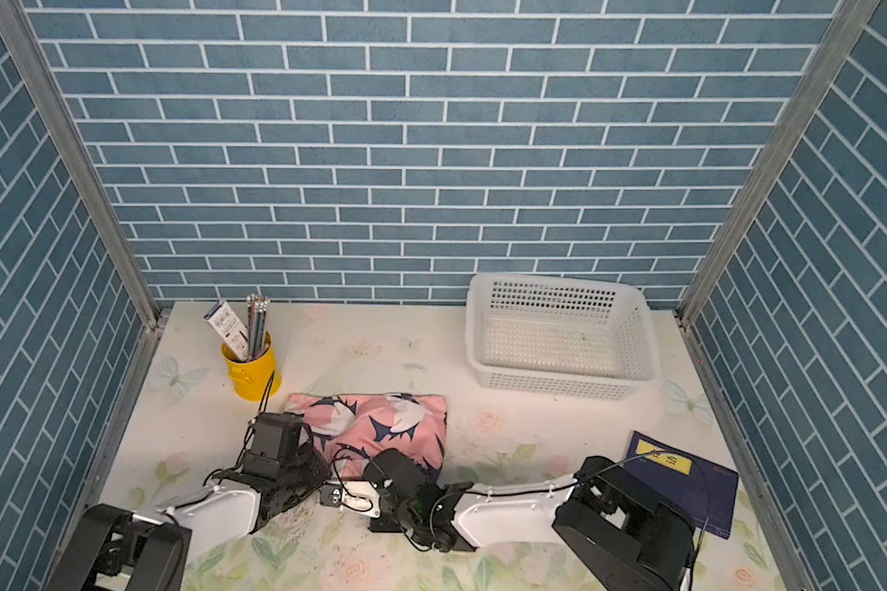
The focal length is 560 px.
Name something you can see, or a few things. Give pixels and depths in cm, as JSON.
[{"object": "white paper card in cup", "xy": [219, 316], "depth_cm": 98.5}, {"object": "white plastic mesh basket", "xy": [549, 337], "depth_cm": 119.0}, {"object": "pens in cup", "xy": [256, 308], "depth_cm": 99.6}]
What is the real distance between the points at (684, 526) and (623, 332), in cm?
67.0
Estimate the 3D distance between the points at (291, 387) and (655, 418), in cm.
70.6
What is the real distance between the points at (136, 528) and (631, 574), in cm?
44.2
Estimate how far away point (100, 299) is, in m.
1.078
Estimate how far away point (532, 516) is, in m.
0.574
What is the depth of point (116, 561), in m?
0.503
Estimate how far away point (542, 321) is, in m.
1.201
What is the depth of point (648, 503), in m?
0.543
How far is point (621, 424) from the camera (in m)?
1.063
